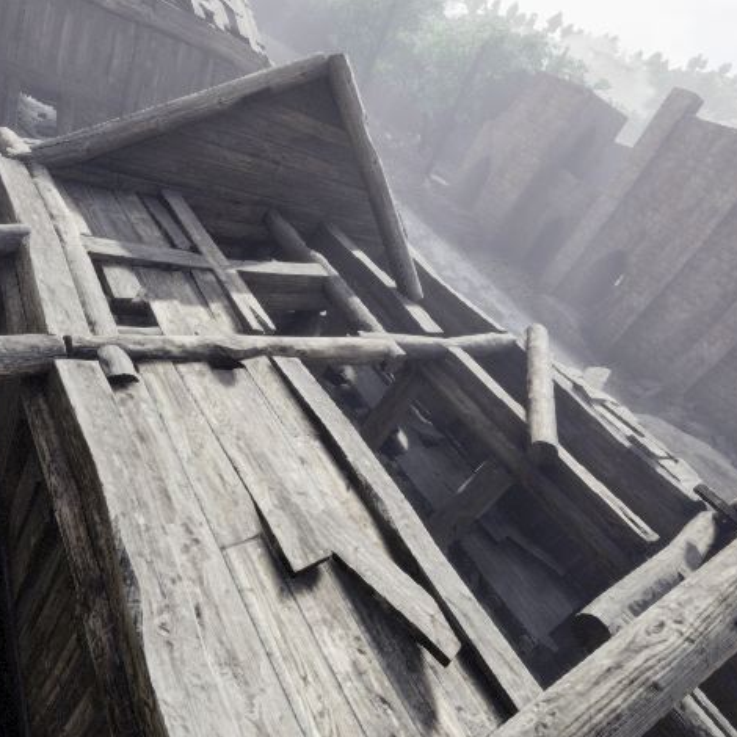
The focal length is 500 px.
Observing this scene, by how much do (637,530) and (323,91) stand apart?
904 centimetres

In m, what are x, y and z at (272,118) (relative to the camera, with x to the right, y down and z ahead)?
(-1.83, -4.71, 9.12)

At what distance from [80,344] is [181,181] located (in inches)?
211

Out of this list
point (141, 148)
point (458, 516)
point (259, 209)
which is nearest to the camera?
point (141, 148)

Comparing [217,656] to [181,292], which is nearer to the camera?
[217,656]

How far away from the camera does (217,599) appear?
369 cm

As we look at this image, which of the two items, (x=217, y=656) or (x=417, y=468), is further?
(x=417, y=468)

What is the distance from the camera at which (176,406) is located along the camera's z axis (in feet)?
16.2

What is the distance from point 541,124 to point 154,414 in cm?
3493

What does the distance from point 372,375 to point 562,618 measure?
22.3ft

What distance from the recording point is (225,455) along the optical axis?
473 cm

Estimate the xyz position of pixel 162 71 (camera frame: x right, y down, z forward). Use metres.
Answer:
(-6.51, -9.38, 14.98)

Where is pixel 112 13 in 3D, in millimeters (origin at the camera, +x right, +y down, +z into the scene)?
(-7181, -9946, 13128)

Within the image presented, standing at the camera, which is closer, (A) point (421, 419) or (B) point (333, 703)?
(B) point (333, 703)

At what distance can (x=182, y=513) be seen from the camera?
4.07 metres

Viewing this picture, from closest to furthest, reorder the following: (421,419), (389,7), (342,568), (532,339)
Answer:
(342,568), (532,339), (421,419), (389,7)

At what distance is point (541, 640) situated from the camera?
9.13m

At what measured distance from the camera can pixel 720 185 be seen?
2563 cm

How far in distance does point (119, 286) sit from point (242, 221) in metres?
4.56

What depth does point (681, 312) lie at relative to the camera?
2729 centimetres

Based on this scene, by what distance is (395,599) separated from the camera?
13.9 ft

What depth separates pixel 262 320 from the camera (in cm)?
685

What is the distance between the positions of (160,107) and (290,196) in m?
3.27
